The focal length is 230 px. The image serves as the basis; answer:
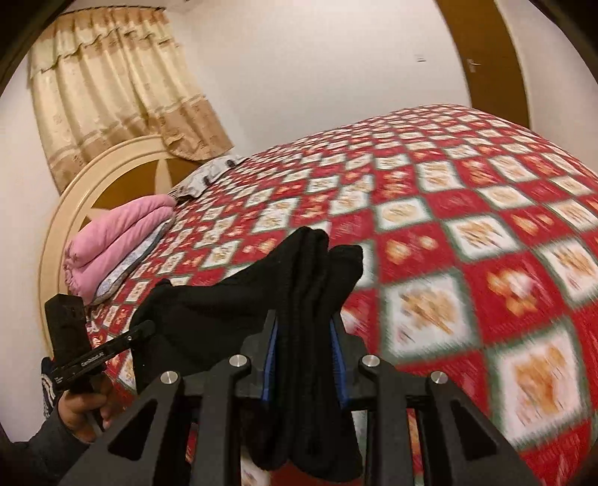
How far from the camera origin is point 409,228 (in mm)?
294

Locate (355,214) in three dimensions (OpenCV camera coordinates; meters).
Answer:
(0.097, -0.077, 0.396)

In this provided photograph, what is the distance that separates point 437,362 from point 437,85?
249.5 centimetres

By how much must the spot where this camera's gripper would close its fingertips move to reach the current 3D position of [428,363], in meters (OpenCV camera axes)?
(0.101, 0.049, 0.021)

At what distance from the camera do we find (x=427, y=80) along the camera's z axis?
1.454 meters

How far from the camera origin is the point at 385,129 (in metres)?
0.843

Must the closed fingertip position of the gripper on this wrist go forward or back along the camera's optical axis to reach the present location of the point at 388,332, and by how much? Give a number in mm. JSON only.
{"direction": "forward", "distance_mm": 66}

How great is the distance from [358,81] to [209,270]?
221.8cm

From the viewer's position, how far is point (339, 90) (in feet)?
5.784

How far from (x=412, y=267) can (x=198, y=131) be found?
5.985 feet

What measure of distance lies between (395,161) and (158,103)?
168.5cm

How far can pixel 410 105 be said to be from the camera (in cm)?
168.5

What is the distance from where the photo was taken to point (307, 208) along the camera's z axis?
0.495 meters

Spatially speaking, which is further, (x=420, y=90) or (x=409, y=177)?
(x=420, y=90)

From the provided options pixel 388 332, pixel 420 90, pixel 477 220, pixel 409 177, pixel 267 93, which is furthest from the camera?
pixel 267 93

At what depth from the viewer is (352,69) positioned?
5.228 ft

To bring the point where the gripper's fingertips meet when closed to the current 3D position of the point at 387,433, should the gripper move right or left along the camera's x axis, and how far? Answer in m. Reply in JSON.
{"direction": "right", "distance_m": 0.022}

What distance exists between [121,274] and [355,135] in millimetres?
1069

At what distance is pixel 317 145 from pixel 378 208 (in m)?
0.684

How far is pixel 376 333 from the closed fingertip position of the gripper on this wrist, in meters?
0.106

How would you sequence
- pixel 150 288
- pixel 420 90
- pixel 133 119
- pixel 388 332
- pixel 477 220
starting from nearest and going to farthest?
pixel 388 332
pixel 477 220
pixel 150 288
pixel 133 119
pixel 420 90

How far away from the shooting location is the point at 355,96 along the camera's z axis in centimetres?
177.2

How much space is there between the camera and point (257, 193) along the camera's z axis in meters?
0.684

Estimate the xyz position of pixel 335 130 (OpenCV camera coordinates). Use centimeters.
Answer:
(20.1, -76.1, 121.5)

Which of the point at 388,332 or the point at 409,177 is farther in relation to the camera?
the point at 409,177

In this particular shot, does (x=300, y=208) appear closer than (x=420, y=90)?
Yes

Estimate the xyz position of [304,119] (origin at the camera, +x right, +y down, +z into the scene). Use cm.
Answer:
(3.1, -139.6, 203.1)
